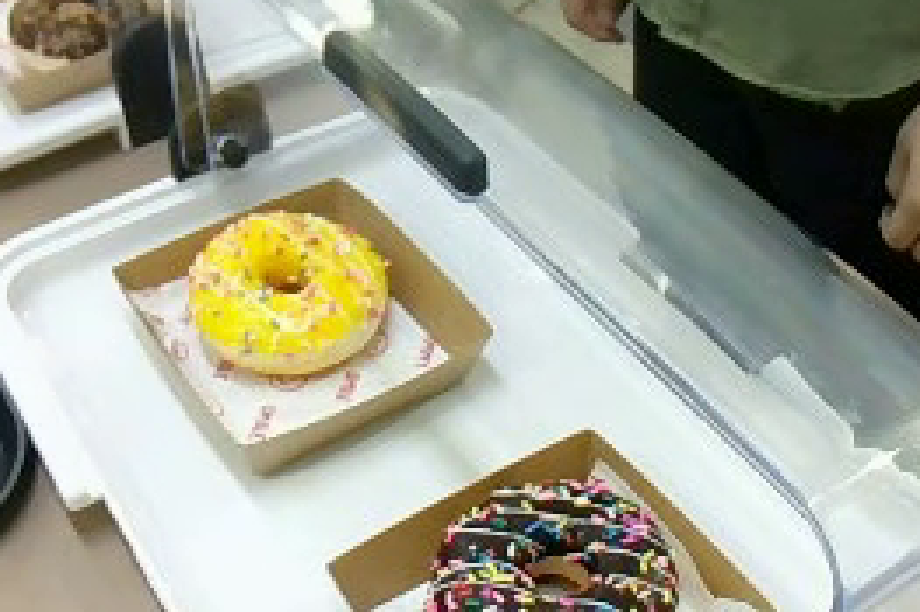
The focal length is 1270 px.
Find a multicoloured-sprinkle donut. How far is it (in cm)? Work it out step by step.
Position in the image: (554, 596)
Edges: (428, 589), (676, 589)
Apparent size = 676 - 428 = 248 px
True size ≈ 9.2 cm
Distance from the camera = focal length × true size / apparent size = 1270 × 9.2 / 248 = 47.1 cm
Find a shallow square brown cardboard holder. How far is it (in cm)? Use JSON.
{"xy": [428, 292], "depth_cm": 59.5}
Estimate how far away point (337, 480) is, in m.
0.536
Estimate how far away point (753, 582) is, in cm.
47.4
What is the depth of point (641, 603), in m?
0.450
